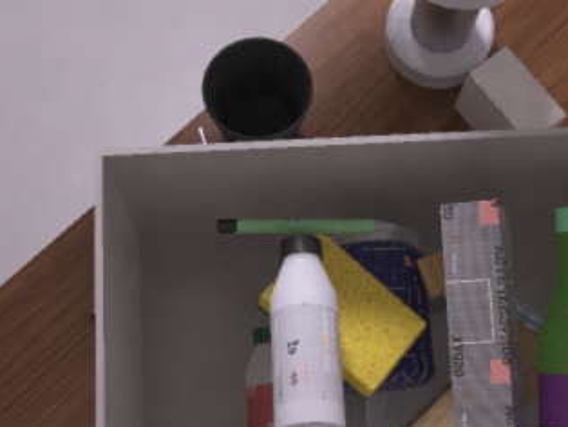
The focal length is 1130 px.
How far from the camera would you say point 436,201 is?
3.001 ft

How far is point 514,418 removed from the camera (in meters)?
0.754

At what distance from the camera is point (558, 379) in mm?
772

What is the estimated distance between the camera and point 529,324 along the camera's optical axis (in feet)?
2.990

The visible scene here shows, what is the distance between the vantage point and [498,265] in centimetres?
75.9

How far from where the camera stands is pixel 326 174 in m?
0.830

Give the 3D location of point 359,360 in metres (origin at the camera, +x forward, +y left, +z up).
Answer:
(0.807, -0.054, -0.105)

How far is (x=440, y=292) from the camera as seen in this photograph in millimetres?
851

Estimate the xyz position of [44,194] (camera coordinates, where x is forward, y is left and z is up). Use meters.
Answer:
(1.753, 0.366, 0.029)

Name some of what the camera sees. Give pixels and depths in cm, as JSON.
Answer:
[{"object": "box", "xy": [505, 96], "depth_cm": 92.9}]

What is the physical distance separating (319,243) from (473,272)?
0.365ft

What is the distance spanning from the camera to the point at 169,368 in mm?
942
